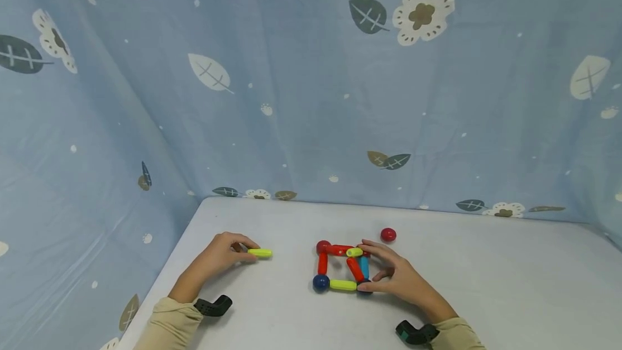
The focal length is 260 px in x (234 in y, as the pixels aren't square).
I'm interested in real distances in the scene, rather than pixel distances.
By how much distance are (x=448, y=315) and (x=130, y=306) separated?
0.56 m

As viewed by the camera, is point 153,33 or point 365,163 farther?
point 365,163

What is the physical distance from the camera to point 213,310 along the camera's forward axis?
0.43 m

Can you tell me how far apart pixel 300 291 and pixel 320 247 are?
0.10 m

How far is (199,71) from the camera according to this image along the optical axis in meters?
0.46

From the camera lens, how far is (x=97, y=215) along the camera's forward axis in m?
0.39

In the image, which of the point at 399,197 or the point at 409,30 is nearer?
the point at 409,30

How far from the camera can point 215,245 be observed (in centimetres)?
48.7

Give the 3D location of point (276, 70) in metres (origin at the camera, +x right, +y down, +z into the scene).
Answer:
(-0.057, -0.194, 0.431)

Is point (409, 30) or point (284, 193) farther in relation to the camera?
point (284, 193)

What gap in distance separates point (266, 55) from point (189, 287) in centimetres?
44.4

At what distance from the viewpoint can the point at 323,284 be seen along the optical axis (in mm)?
502

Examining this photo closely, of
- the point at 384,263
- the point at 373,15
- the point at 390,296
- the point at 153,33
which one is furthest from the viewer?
the point at 384,263

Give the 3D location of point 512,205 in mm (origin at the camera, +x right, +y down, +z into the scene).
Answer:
(488, 82, 638)

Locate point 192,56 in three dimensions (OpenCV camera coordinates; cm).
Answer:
(-20.2, -22.4, 43.9)

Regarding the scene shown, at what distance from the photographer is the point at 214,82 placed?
46.9 cm

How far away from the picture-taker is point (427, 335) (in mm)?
425

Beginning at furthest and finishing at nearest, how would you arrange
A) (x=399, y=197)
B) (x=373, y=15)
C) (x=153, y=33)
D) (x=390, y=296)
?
(x=399, y=197) > (x=390, y=296) > (x=153, y=33) > (x=373, y=15)

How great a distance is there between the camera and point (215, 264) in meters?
0.47

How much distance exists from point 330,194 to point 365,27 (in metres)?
0.41

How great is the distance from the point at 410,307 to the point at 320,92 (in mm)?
467

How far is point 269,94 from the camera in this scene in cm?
46.8

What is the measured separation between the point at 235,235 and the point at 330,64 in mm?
400
